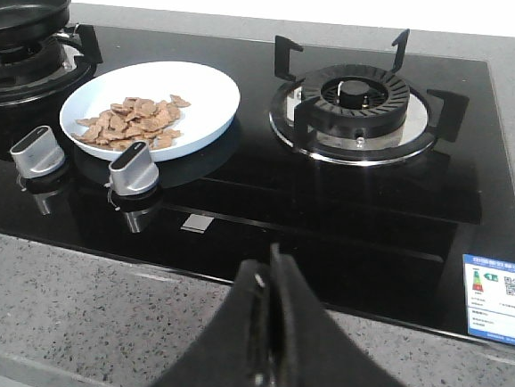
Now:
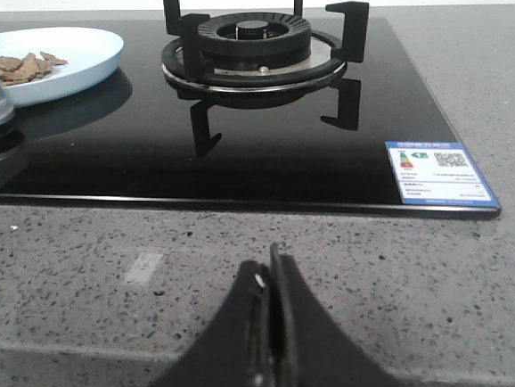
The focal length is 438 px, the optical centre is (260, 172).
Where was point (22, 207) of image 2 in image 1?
[172, 276]
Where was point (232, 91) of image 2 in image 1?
[331, 161]
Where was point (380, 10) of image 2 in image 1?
[483, 42]
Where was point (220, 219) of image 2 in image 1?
hidden
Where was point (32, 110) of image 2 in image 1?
[168, 164]
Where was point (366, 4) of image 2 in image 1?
[466, 99]
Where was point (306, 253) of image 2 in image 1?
[384, 366]
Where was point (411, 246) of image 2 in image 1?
[468, 374]
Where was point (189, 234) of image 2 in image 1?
hidden
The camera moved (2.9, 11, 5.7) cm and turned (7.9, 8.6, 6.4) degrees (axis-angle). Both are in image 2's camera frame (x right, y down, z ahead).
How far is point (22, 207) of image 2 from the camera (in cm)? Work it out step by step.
Match in image 1: (172, 276)
Lens distortion: small
With the camera's turn undone = (172, 276) rotated by (-7.9, -8.6, -6.4) degrees = (112, 362)
Parallax in y = 362 - 207 = 155 px
Pixels from centre = 362 - 172 = 190 px
Depth = (focal length × move down - pixels from centre × move ahead) / parallax = (438 × 11 - 190 × 5.7) / 155 = (4818 - 1083) / 155 = 3735 / 155 = 24.1 cm
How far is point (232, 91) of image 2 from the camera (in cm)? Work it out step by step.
Match in image 1: (331, 161)
Lens distortion: small
With the camera's turn undone = (331, 161) rotated by (-7.9, -8.6, -6.4) degrees = (267, 217)
Parallax in y = 217 - 91 = 126 px
Pixels from centre = 217 - 172 = 45 px
Depth = (focal length × move down - pixels from centre × move ahead) / parallax = (438 × 11 - 45 × 5.7) / 126 = (4818 - 256.5) / 126 = 4561.5 / 126 = 36.2 cm
